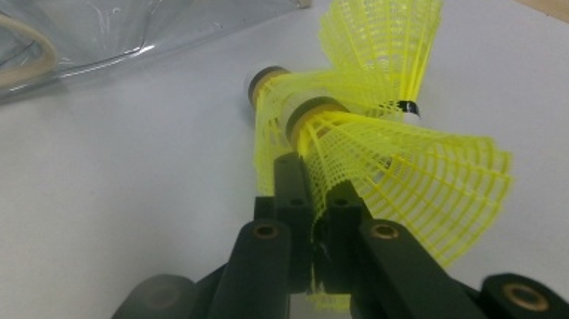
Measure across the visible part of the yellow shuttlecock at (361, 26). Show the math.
True size ≈ 5.6 cm
Edge pixels: (323, 16), (431, 46)
Size in the image = √((431 − 323)² + (46 − 16)²) = 112 px
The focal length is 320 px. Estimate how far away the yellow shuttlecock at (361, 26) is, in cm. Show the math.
Depth = focal length × true size / size in the image = 320 × 5.6 / 112 = 16.0 cm
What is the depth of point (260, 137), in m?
0.14
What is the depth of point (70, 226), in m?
0.14
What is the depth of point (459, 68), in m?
0.21
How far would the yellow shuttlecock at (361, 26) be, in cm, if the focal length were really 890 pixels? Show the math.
Depth = focal length × true size / size in the image = 890 × 5.6 / 112 = 44.5 cm
